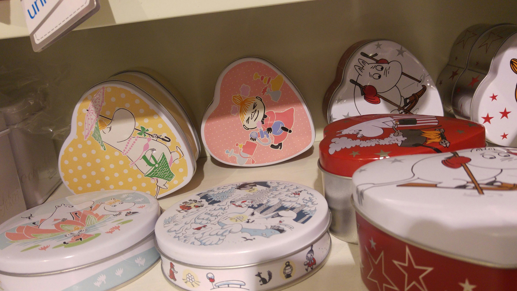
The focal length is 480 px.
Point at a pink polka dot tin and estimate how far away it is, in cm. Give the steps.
Location: (256, 116)
Opposite edges: (216, 83), (300, 153)
Size in pixels = sqrt((300 - 216)**2 + (153 - 83)**2) = 109 px
Physical size ~ 13.1 cm
Depth = focal length * physical size / size in pixels = 480 * 13.1 / 109 = 57.7 cm
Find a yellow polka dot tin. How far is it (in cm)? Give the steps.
Location: (130, 137)
Opposite edges: (59, 161), (190, 119)
Size in pixels = sqrt((190 - 59)**2 + (161 - 119)**2) = 138 px
Physical size ~ 14.9 cm
Depth = focal length * physical size / size in pixels = 480 * 14.9 / 138 = 51.8 cm
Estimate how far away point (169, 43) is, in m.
0.592
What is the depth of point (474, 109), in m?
0.527
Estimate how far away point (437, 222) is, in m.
0.298
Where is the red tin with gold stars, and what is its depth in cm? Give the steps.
Location: (382, 145)
Opposite edges: (323, 180), (480, 125)
Size in pixels = sqrt((480 - 323)**2 + (180 - 125)**2) = 166 px
Physical size ~ 14.5 cm
Depth = focal length * physical size / size in pixels = 480 * 14.5 / 166 = 41.9 cm
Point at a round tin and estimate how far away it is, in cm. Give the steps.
Location: (245, 236)
Opposite edges: (156, 247), (329, 224)
Size in pixels = sqrt((329 - 156)**2 + (247 - 224)**2) = 175 px
Physical size ~ 14.0 cm
Depth = focal length * physical size / size in pixels = 480 * 14.0 / 175 = 38.4 cm
